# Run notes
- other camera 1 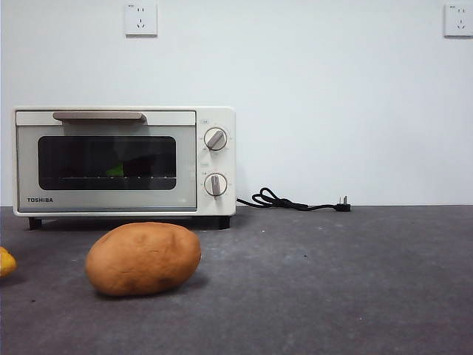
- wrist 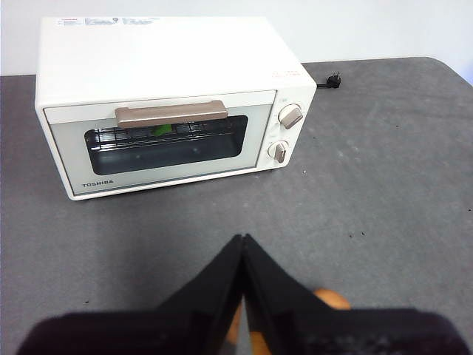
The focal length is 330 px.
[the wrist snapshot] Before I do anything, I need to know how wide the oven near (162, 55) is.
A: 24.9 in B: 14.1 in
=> B
